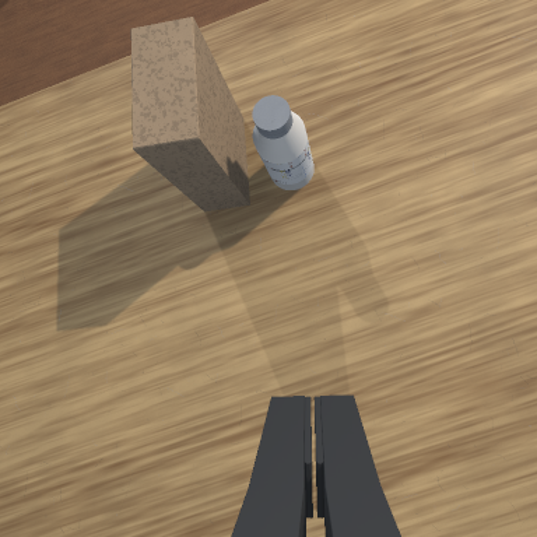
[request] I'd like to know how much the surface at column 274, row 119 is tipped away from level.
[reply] Approximately 1°.
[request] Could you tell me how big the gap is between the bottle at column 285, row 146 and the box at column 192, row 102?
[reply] Approximately 23 mm.
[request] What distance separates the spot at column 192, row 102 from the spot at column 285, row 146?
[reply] Approximately 80 mm.
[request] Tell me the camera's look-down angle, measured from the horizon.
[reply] Approximately 73°.
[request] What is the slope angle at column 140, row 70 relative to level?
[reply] Approximately 0°.
